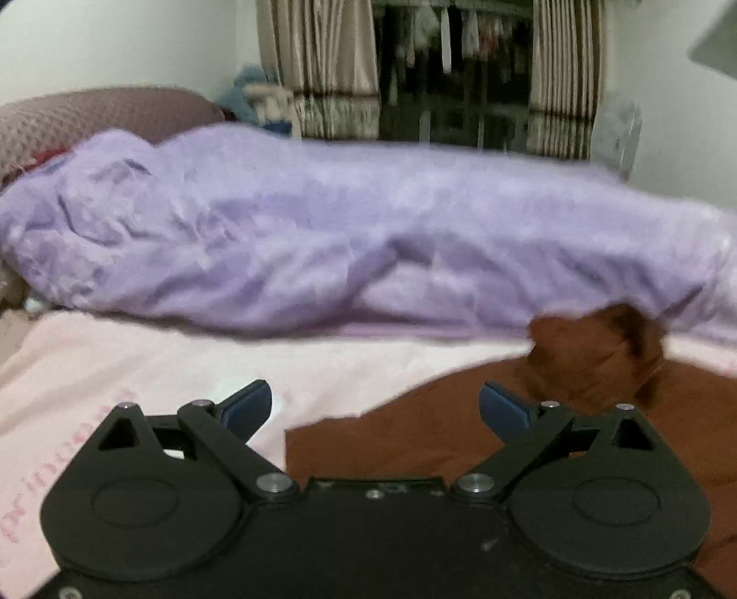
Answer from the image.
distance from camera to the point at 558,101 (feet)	5.7
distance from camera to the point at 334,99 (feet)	6.0
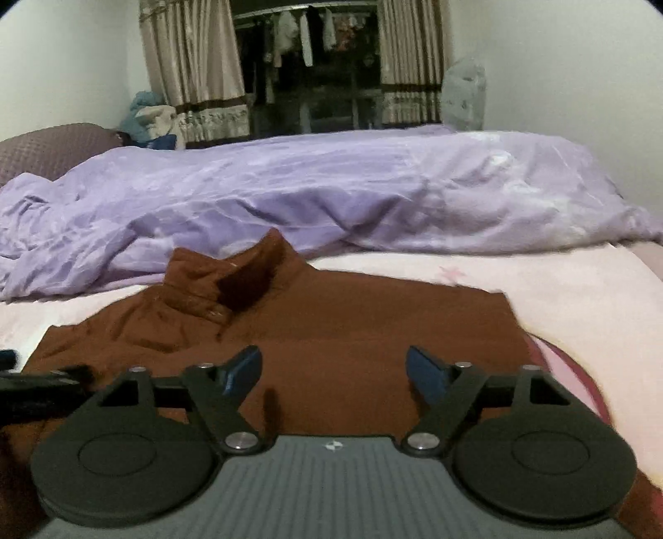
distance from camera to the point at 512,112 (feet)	4.8
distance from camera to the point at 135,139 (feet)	5.9
